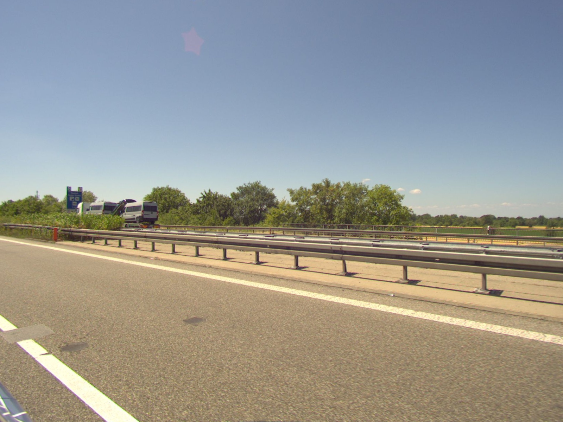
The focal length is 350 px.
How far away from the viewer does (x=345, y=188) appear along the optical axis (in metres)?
34.4

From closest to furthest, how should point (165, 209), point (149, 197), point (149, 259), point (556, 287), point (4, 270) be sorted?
point (556, 287)
point (4, 270)
point (149, 259)
point (165, 209)
point (149, 197)

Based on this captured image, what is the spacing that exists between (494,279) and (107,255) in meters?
11.8

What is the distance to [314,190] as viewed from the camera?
118ft

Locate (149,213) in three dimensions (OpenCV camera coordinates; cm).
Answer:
(-1442, 29, 3781)

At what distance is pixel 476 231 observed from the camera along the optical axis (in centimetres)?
2413

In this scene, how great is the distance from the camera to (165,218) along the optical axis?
1524 inches

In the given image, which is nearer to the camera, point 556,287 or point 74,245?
point 556,287

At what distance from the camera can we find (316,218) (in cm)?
3517

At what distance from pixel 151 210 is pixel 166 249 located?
2589 cm

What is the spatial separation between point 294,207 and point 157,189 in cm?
3487

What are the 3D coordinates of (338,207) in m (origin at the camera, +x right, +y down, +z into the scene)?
(5.73, -0.38, 35.67)

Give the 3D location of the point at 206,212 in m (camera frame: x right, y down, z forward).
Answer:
(-10.76, 0.27, 49.59)

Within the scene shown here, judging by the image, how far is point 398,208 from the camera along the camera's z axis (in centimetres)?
3287

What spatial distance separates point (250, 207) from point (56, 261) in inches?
1384

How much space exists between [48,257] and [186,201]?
52.8m

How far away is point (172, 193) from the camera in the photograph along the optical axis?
209 feet

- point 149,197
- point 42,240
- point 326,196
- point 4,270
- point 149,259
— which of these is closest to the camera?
point 4,270

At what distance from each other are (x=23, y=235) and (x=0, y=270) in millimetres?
16039

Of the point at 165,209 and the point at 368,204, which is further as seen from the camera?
the point at 165,209

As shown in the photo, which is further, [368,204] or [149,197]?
[149,197]

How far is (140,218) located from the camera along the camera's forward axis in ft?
127

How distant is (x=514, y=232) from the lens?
2321cm
